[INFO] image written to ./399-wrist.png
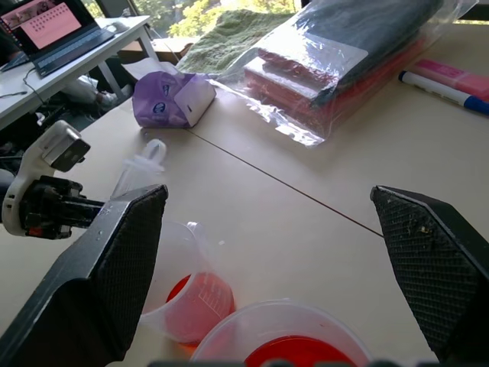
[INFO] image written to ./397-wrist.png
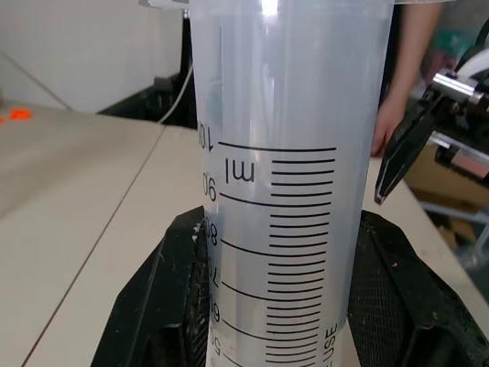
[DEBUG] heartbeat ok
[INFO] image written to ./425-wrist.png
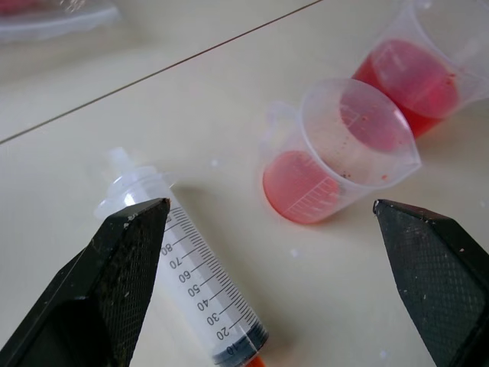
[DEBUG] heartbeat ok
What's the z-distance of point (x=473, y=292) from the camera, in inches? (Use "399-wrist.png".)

2.4 inches

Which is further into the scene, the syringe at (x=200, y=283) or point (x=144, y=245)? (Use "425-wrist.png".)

the syringe at (x=200, y=283)

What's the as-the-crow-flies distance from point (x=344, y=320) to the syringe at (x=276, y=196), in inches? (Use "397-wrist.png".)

1.6 inches

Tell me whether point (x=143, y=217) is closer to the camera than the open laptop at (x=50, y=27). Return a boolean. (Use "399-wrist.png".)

true

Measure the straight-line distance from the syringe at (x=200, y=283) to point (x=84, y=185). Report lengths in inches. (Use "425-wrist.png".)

4.4 inches

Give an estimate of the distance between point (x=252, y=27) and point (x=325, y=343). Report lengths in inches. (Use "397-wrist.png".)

2.8 inches

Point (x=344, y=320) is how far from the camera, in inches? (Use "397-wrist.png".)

3.4 inches

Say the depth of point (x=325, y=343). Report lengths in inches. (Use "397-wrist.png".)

3.3 inches

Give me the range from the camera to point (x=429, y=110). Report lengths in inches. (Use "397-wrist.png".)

6.7 inches

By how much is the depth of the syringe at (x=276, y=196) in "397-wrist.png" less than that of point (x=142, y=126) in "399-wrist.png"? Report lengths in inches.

18.7 inches

